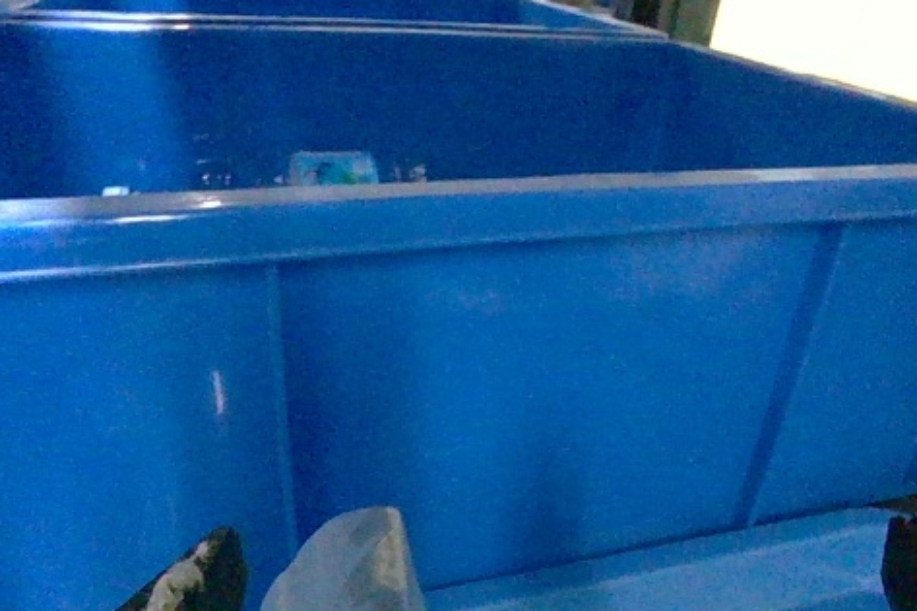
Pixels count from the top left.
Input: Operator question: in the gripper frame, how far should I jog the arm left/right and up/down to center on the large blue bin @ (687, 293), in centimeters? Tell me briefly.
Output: Shift 5.3 cm right and 3.8 cm down.
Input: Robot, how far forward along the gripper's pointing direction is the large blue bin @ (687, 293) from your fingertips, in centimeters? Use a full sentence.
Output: The axial distance from the jaws to the large blue bin @ (687, 293) is 15.7 cm.
